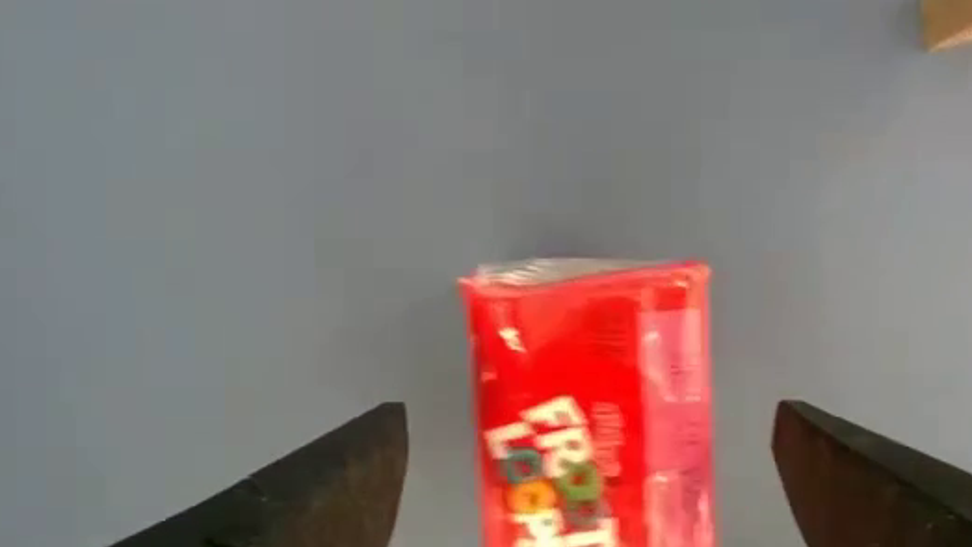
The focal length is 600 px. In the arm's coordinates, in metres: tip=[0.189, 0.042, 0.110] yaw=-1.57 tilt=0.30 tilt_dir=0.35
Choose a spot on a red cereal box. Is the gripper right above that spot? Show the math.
Red cereal box: at (586, 326)
Where the gripper would land: (603, 435)
Error right in the image ≈ -0.003 m
Error up in the image ≈ 0.020 m
Image right, in the arm's axes = (cos(yaw), sin(yaw)) = (cos(-1.57), sin(-1.57)) = (0.001, -1.000)
Image up, in the arm's axes = (-sin(yaw), cos(yaw)) = (1.000, 0.001)
Move = error right * image right + error up * image up = -0.003 * (0.001, -1.000) + 0.020 * (1.000, 0.001) = (0.020, 0.003) m
New position = tip + move = (0.189, 0.042) + (0.020, 0.003) = (0.209, 0.045) m
Distance to move = sqrt(0.020^2 + 0.003^2) = 0.02022 m
Lined up (within 0.02 m)? 0.02022 >= 0.02, so no
